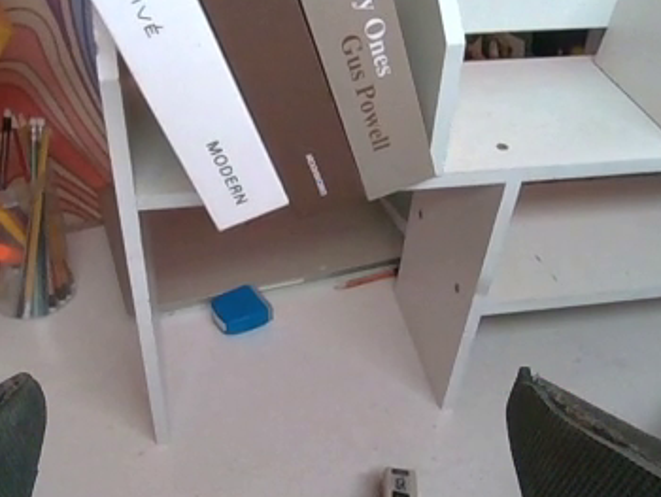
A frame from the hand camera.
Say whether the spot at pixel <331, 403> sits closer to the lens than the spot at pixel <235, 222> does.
No
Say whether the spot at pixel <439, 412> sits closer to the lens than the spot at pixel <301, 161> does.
No
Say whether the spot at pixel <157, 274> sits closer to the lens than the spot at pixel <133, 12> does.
No
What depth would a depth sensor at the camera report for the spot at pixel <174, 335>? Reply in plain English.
It's roughly 689 mm from the lens.
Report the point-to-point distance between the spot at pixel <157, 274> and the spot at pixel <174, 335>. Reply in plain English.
It comes to 74 mm.
